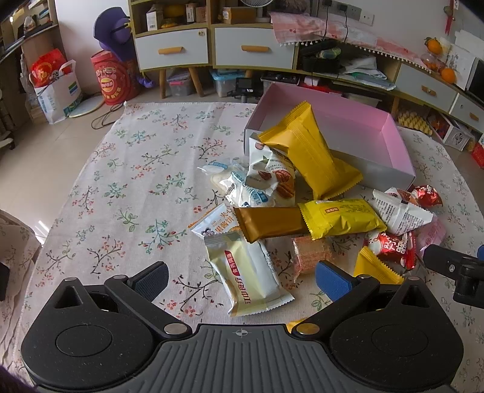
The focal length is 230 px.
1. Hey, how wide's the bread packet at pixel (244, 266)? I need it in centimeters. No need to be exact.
5
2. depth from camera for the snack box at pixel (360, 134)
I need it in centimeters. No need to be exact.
37
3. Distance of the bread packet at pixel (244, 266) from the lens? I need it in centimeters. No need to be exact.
21
